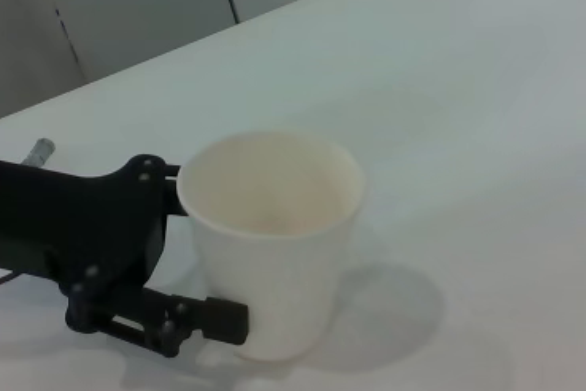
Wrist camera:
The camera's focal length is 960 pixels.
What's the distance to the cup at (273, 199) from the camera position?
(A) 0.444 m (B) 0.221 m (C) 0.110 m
(A)
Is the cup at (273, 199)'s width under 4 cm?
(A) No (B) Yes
(A)
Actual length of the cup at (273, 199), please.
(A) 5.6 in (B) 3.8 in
(B)
